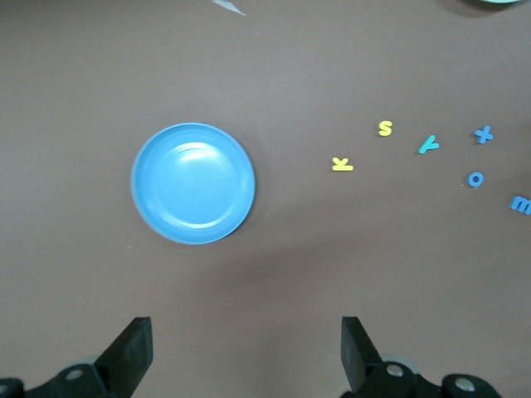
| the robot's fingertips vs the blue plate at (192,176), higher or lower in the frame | Lower. |
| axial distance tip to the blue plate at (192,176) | 14.8 inches. |
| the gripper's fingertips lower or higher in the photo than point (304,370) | Higher. |
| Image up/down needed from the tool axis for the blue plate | Up. |
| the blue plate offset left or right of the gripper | 4.5 inches left. |
